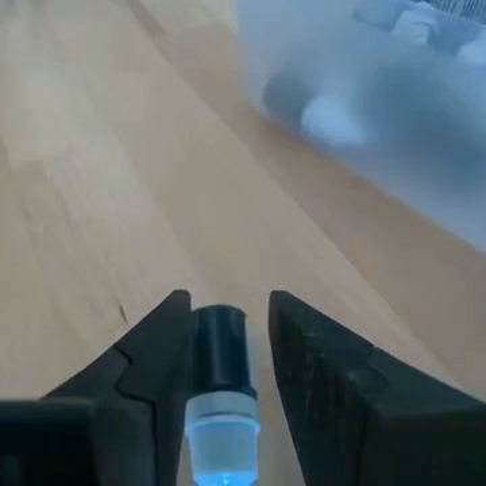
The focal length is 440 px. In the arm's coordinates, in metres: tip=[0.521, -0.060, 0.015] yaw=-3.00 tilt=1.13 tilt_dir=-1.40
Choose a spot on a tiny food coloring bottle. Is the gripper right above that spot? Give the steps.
Tiny food coloring bottle: at (219, 354)
Going straight down, the gripper lands at: (235, 315)
Gap right in the picture ≈ -0.004 m
Gap up in the picture ≈ -0.014 m
Picture right, in the arm's axes = (cos(yaw), sin(yaw)) = (cos(-3.00), sin(-3.00)) = (-0.990, -0.141)
Picture up, in the arm's axes = (-sin(yaw), cos(yaw)) = (0.141, -0.990)
Move = gap right · picture right + gap up · picture up = -0.004 · (-0.990, -0.141) + (-0.014) · (0.141, -0.990) = (0.002, 0.014) m
New position = tip + move = (0.521, -0.060) + (0.002, 0.014) = (0.523, -0.046) m
Distance to move = √(0.002² + 0.014²) = 0.014 m
Lined up (within 0.02 m)? 0.014 < 0.02, so yes
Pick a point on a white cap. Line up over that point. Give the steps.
White cap: at (222, 431)
Going straight down, the gripper lands at: (235, 315)
Gap right in the picture ≈ -0.004 m
Gap up in the picture ≈ -0.030 m
Picture right, in the arm's axes = (cos(yaw), sin(yaw)) = (cos(-3.00), sin(-3.00)) = (-0.990, -0.141)
Picture up, in the arm's axes = (-sin(yaw), cos(yaw)) = (0.141, -0.990)
Move = gap right · picture right + gap up · picture up = -0.004 · (-0.990, -0.141) + (-0.030) · (0.141, -0.990) = (0.000, 0.030) m
New position = tip + move = (0.521, -0.060) + (0.000, 0.030) = (0.521, -0.030) m
Distance to move = √(0.000² + 0.030²) = 0.030 m
Lined up before moving (within 0.02 m)? 0.030 ≥ 0.02, so no
